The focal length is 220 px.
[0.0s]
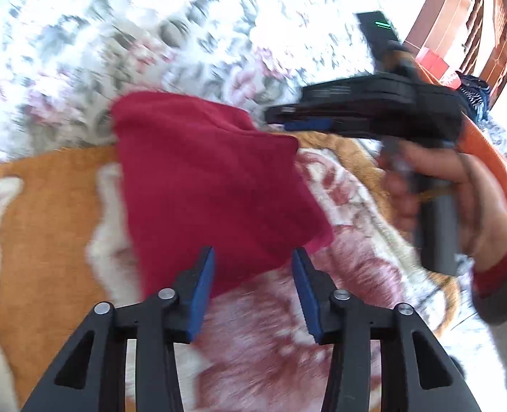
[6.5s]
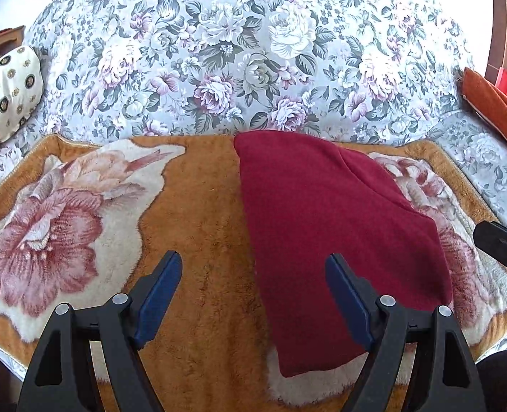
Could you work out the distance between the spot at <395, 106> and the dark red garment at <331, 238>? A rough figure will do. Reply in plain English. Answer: 0.44 m
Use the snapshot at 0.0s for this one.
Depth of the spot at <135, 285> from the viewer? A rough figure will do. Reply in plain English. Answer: Somewhere near 0.16 m.
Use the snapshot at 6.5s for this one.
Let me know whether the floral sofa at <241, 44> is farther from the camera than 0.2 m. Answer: Yes.
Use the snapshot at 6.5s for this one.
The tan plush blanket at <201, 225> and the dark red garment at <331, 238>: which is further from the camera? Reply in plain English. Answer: The tan plush blanket sits farther back.
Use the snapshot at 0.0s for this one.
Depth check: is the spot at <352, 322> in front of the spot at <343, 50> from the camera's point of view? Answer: Yes.
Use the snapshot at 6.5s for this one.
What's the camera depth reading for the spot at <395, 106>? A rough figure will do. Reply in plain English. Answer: Roughly 0.40 m from the viewpoint.
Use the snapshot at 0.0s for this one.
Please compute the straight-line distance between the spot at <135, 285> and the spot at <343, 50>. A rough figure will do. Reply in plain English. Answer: About 0.54 m apart.
